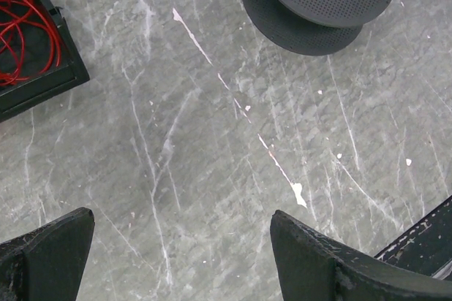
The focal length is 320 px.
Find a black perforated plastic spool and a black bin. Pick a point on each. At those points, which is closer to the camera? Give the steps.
Black perforated plastic spool: pixel (302, 36), depth ≈ 44.7 cm
Black bin: pixel (3, 101), depth ≈ 34.4 cm
Comparison: 34.4 < 44.7
Closer: black bin
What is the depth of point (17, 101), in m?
0.351
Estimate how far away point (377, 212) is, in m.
0.423
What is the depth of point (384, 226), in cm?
42.1
